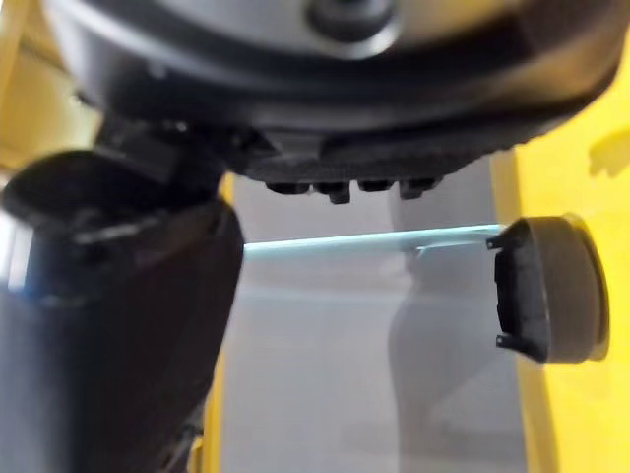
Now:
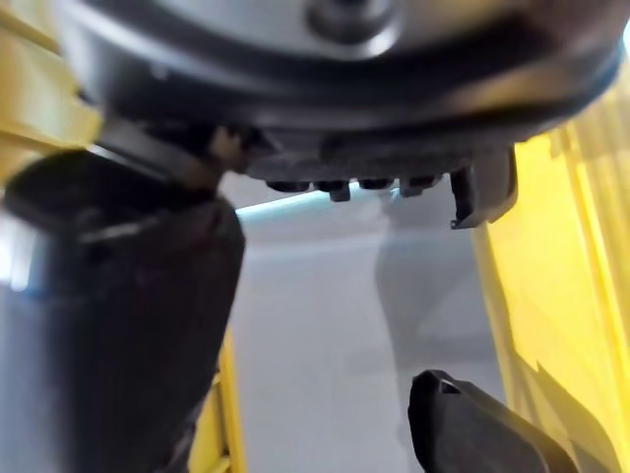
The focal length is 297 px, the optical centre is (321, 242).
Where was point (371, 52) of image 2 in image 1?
moved
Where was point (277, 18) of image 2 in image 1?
moved
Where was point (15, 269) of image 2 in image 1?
moved
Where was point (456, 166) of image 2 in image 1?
on the gripper
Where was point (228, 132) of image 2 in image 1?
on the gripper
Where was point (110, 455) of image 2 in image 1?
on the gripper
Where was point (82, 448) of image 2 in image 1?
on the gripper
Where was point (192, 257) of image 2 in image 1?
on the gripper
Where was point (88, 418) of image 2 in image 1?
on the gripper
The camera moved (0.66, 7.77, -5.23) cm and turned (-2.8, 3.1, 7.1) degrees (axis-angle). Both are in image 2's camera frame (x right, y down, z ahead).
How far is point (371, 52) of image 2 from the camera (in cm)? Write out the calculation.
In image 1: it moved, so can't triangulate
Estimated depth: about 4.6 cm
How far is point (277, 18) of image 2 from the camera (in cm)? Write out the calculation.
In image 1: it moved, so can't triangulate
Estimated depth: about 4.5 cm
